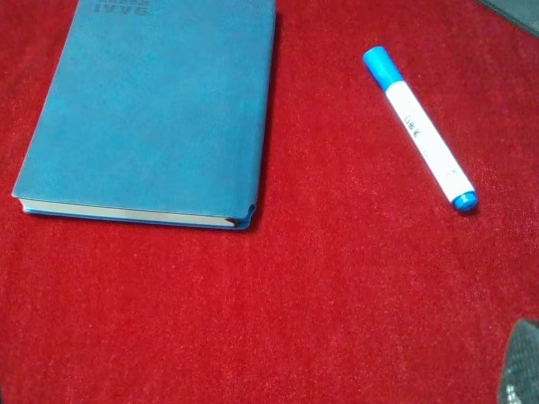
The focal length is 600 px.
The pen is on the left or the right of the end effector? Use a full sentence. In the photo, the pen is found to the right of the gripper.
In this image, how far are the gripper's fingertips from the slate-blue notebook, in centimetres? Use a full sentence. Measured from the fingertips, the slate-blue notebook is 29.7 centimetres away.
What advance is still needed to bring the fingertips level with the pen, in centimetres? Use a full sentence. The pen lies ahead of the gripper tips, along the gripper axis, by 27.0 centimetres.
